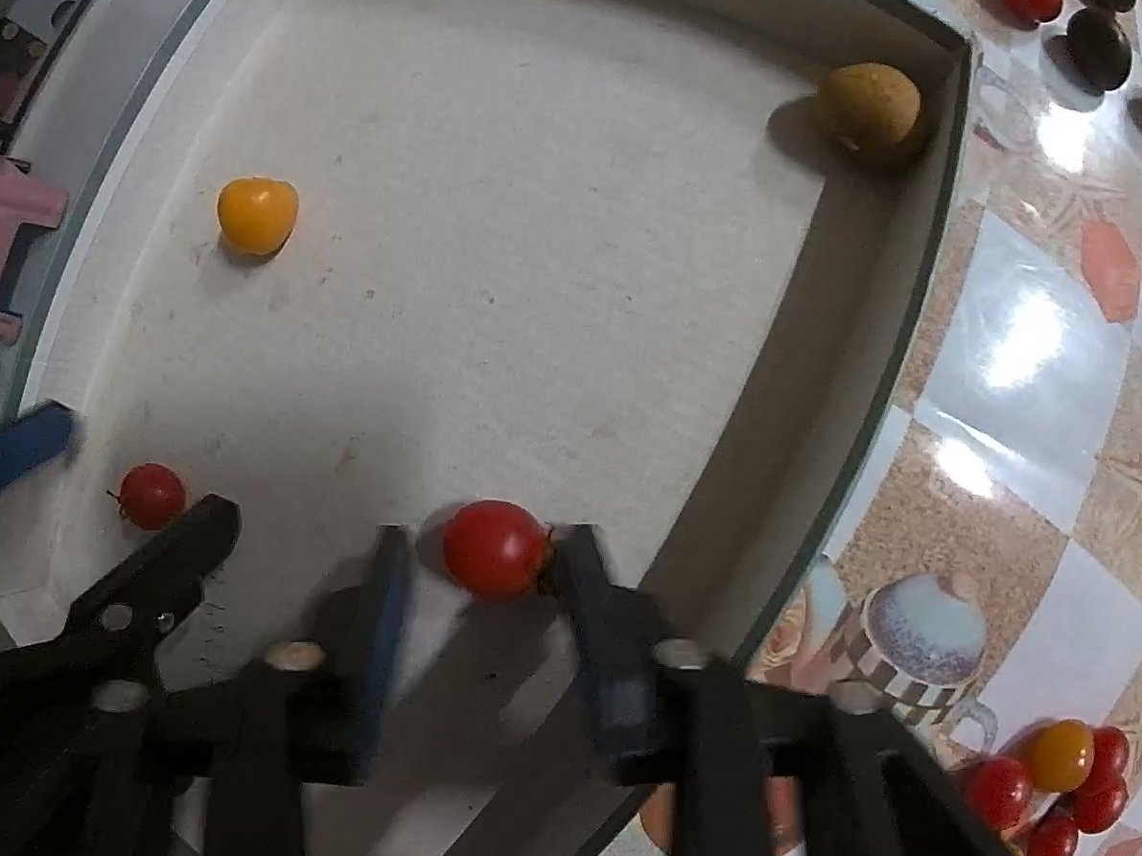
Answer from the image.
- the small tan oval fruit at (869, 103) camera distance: 99 millimetres
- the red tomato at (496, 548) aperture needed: 21 millimetres
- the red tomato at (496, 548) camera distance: 112 millimetres
